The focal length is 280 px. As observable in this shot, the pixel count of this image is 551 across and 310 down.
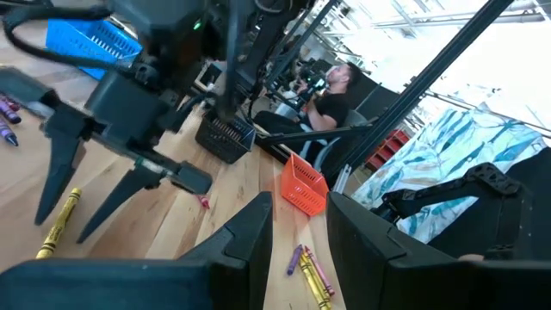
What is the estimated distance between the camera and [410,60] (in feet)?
12.567

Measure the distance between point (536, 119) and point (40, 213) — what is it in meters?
3.687

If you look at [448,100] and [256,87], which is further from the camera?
[448,100]

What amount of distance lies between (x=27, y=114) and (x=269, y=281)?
13.86 inches

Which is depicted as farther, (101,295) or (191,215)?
(191,215)

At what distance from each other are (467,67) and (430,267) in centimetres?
403.6

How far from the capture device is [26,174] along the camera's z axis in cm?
25.8

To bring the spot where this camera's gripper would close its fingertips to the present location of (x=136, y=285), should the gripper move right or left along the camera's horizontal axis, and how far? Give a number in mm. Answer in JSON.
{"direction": "left", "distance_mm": 27}

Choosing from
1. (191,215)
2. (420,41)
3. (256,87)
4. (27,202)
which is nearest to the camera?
(27,202)

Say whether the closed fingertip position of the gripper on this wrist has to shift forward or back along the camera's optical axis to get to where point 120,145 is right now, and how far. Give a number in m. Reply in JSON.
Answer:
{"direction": "forward", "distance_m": 0.133}

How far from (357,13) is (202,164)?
4.396m

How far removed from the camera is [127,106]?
20.3cm

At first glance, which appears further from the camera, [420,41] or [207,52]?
[420,41]

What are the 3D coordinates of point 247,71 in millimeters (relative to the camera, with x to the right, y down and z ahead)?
(-72, -204, 660)

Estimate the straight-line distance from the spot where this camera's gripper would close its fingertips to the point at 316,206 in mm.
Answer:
519

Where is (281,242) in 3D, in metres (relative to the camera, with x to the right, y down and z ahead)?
(0.007, 0.142, 0.466)

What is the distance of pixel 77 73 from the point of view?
1.457ft

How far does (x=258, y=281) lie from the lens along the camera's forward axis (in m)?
0.068

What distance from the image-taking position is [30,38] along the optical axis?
1.415 ft

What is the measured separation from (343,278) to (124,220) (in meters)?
0.276

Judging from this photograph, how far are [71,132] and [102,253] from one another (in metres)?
0.110

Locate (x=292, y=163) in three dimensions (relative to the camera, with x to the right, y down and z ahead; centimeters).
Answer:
(3.4, 1.4, 66.2)

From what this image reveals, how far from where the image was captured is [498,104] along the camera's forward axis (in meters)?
2.937

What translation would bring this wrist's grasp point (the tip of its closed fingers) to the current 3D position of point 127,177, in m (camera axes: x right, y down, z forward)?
(-0.143, -0.001, 0.136)

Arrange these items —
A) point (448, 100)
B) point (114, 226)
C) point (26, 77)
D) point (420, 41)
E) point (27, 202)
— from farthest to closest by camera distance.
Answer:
1. point (420, 41)
2. point (448, 100)
3. point (114, 226)
4. point (27, 202)
5. point (26, 77)

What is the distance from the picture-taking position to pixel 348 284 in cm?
8.2

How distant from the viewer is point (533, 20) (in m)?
2.772
